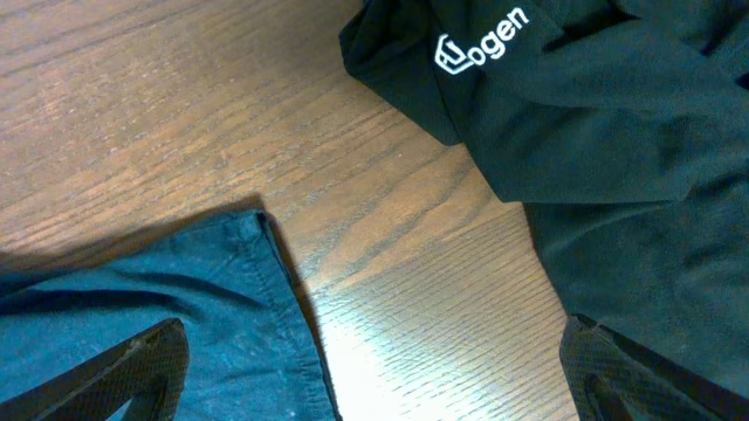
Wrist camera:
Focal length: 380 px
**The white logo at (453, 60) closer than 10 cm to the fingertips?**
No.

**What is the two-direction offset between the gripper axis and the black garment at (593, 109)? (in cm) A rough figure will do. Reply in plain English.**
The sideways and vertical offset from the gripper's axis to the black garment at (593, 109) is 12 cm right and 4 cm up.

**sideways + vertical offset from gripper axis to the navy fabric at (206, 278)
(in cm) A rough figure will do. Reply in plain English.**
The sideways and vertical offset from the gripper's axis to the navy fabric at (206, 278) is 10 cm left and 6 cm down.

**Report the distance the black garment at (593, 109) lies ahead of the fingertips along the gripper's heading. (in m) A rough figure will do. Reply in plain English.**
In the pointing direction, the distance still to close between the jaws and the black garment at (593, 109) is 0.14 m.

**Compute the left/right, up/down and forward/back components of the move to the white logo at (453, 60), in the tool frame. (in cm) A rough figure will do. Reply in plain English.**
In gripper coordinates, the offset from the fingertips to the white logo at (453, 60) is 4 cm right, 6 cm up and 14 cm forward.

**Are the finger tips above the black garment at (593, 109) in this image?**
No.

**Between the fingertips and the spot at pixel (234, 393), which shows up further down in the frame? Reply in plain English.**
The spot at pixel (234, 393) is further down in the frame.

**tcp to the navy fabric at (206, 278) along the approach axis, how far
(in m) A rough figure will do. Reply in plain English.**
Ignoring sideways offset, the navy fabric at (206, 278) is ahead of the fingertips along the gripper's axis by 0.12 m.

